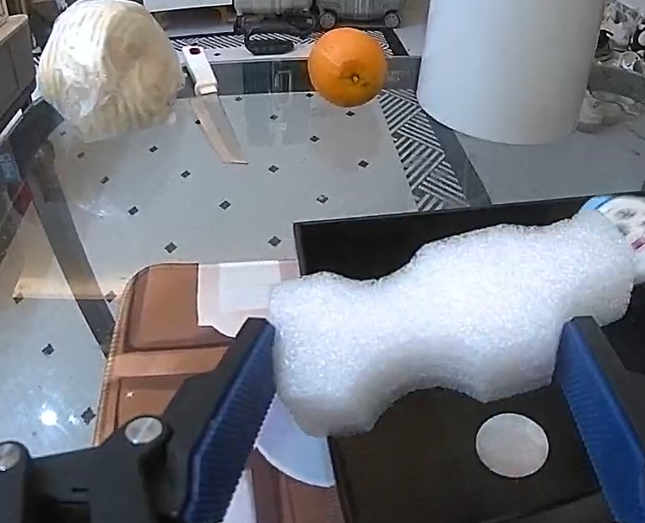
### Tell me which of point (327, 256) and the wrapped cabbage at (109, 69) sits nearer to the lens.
point (327, 256)

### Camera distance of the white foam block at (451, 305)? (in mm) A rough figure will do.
115mm, roughly.

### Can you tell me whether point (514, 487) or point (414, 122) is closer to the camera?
Point (514, 487) is in front.

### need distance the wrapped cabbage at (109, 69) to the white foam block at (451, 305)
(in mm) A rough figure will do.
That's roughly 320mm.

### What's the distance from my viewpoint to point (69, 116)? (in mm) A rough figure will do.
The camera is 349mm from point (69, 116).

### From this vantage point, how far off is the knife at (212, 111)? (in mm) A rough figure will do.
The knife at (212, 111) sits about 406mm away.

